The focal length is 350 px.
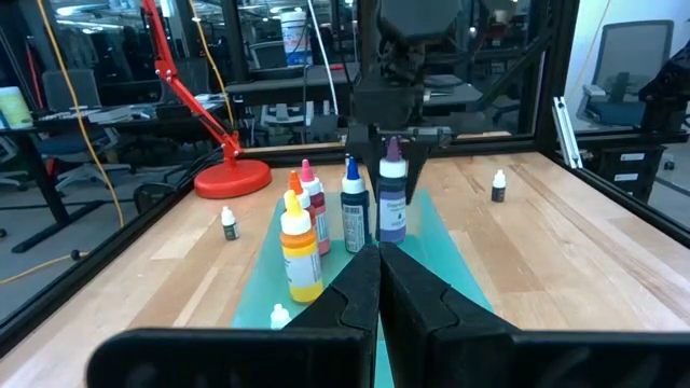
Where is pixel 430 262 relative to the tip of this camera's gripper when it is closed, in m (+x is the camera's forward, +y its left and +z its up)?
(0.297, -0.086, -0.057)

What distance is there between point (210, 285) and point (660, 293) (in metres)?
0.46

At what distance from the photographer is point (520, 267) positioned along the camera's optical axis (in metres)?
0.38

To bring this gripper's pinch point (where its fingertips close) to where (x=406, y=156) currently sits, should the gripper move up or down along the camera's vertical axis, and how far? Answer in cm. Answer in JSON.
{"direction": "up", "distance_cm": 6.2}

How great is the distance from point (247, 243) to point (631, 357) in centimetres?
48.0

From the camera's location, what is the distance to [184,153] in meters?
2.65

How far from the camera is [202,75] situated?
2215 millimetres

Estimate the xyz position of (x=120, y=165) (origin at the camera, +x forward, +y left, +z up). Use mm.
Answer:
(2597, 1710, 240)

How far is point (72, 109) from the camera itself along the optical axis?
1.85 metres

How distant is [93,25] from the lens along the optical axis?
272.1cm

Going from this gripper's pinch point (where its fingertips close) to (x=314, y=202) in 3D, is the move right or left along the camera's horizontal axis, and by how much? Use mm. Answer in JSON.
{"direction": "left", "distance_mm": 48}

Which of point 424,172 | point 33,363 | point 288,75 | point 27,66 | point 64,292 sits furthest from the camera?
point 27,66

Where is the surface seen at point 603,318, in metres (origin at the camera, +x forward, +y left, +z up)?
(0.310, -0.229, -0.109)

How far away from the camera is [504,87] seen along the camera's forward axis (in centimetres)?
69.7

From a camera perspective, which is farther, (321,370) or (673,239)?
(673,239)

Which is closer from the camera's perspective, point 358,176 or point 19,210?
point 358,176

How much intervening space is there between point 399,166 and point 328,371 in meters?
0.34

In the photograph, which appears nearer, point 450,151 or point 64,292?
point 64,292

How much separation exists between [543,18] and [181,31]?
263.1 cm

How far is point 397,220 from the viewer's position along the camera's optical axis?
0.40m

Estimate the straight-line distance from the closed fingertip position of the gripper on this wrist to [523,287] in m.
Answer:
0.31

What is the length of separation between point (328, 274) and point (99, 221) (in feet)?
7.00

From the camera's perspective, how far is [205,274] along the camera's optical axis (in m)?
0.42

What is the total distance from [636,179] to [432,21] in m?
0.72

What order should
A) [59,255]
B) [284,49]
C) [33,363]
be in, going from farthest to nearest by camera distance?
[59,255] → [284,49] → [33,363]

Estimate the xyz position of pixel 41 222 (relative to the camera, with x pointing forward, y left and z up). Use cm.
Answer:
(205.4, 182.5, -15.0)

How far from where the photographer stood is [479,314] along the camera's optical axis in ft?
0.20
